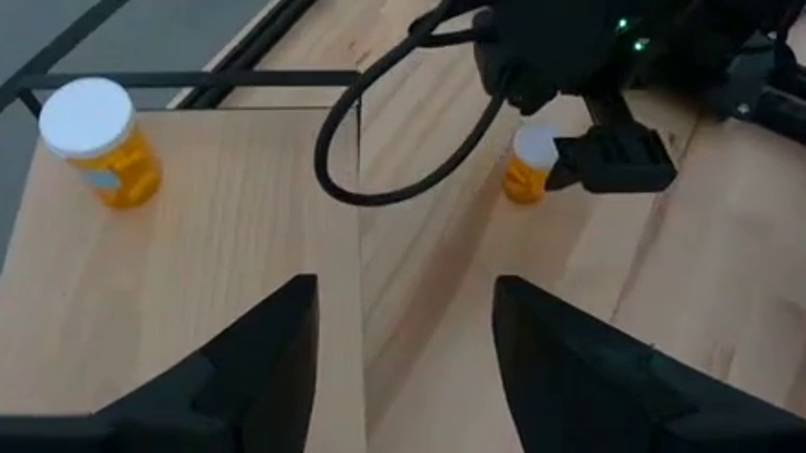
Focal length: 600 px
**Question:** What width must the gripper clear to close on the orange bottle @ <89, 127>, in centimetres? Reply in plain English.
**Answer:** 4.0 cm wide.

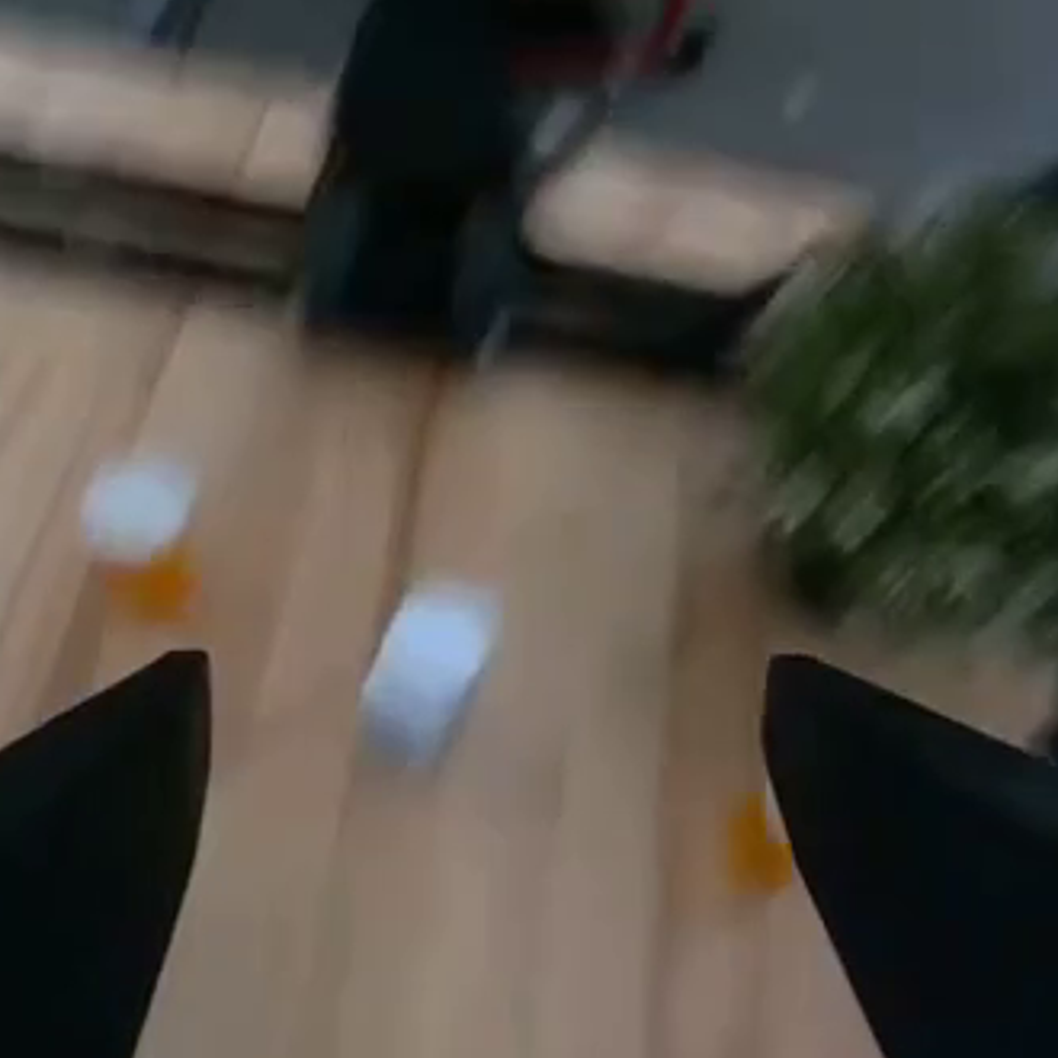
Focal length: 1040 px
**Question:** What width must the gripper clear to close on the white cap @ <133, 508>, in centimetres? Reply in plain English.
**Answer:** 4.5 cm wide.

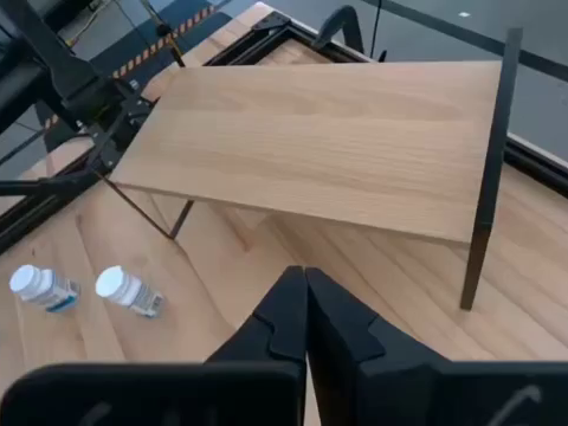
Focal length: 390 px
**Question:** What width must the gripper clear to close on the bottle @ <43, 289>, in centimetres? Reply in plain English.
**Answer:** 5.0 cm wide.

